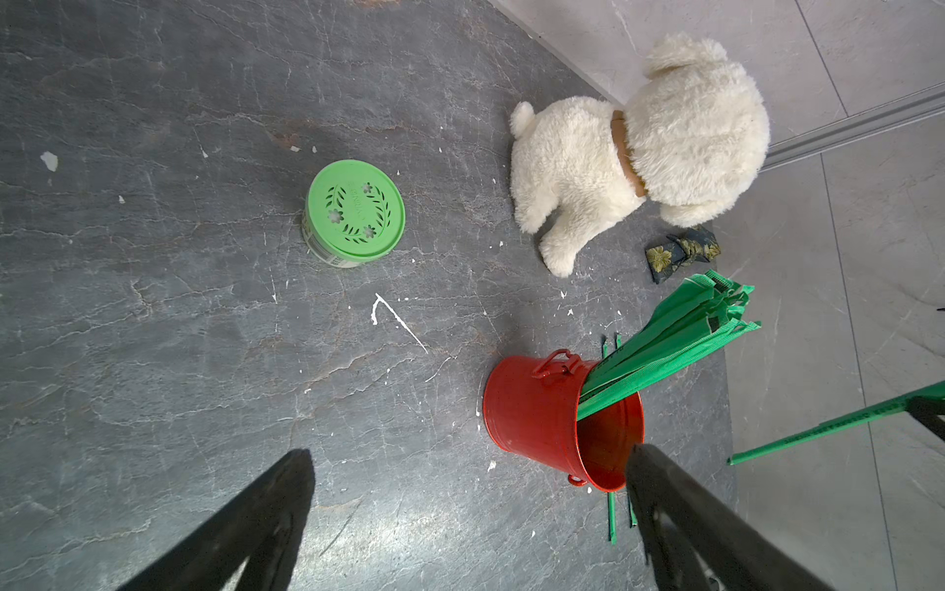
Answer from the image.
Lateral offset, tool tip to the green-lidded jar @ (352, 220)? -> left: 8.2 cm
Give the distance from the end effector fingertips to the white plush dog @ (684, 148). -> approx. 30.2 cm
vertical offset, wrist-cam image, gripper line to the green-lidded jar @ (352, 220) -> up: 2.1 cm
Can you tell how far the green-lidded jar @ (352, 220) is from the camera? -> approx. 22.8 cm
